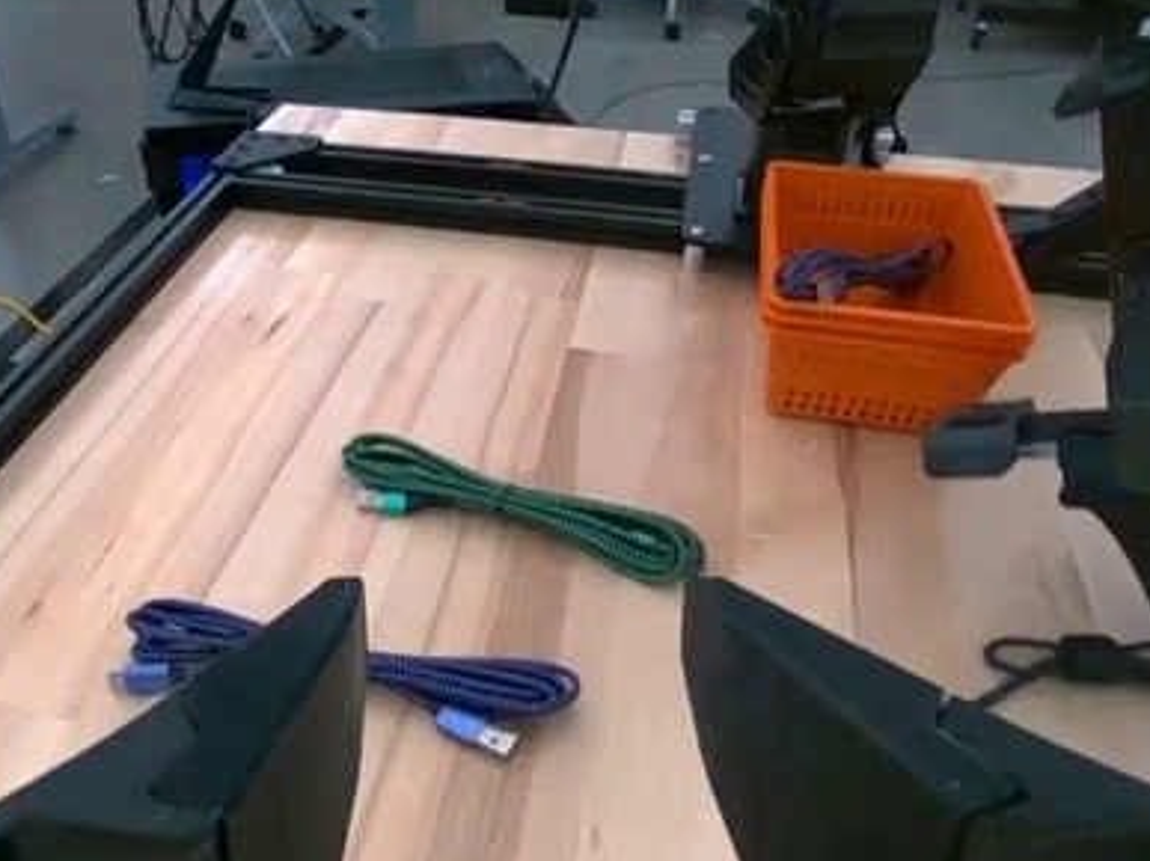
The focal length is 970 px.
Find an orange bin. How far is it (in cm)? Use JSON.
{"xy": [884, 360], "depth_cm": 43.4}
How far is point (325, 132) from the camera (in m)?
0.741
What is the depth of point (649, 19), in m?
3.777
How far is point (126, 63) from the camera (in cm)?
355.8
